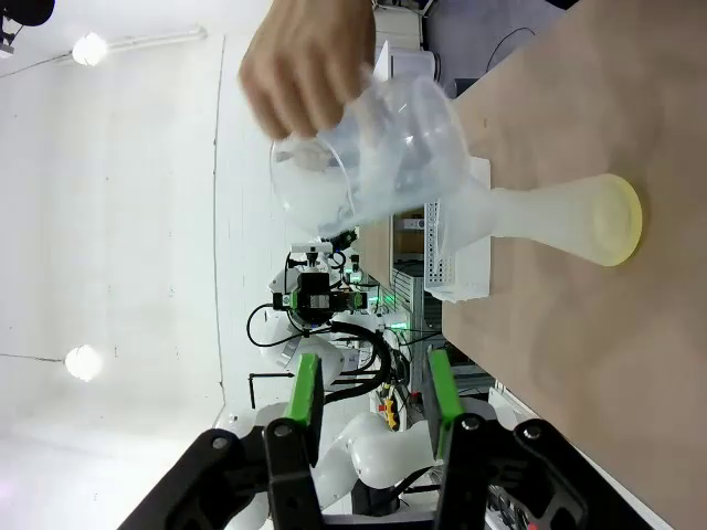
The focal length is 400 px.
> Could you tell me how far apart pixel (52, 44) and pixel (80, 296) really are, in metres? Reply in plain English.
Roughly 3.18 m in a straight line.
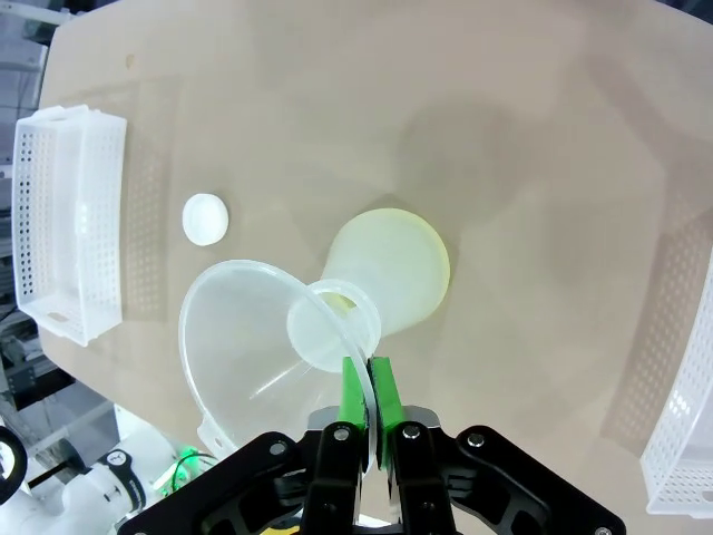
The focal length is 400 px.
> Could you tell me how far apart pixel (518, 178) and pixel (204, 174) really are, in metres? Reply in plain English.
Roughly 0.31 m in a straight line.
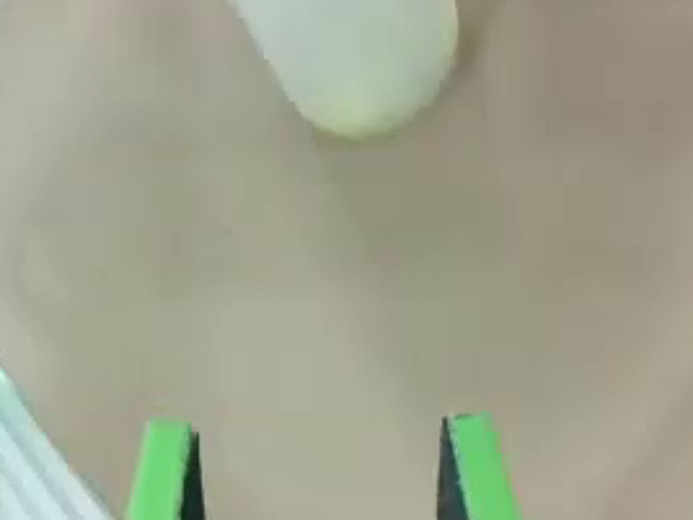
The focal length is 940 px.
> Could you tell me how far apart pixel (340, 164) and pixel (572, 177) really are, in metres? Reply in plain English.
Roughly 0.13 m in a straight line.
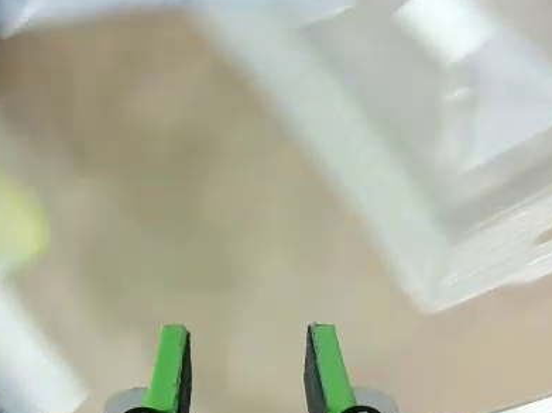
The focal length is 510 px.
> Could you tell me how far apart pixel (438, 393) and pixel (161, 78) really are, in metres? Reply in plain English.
Roughly 0.37 m in a straight line.
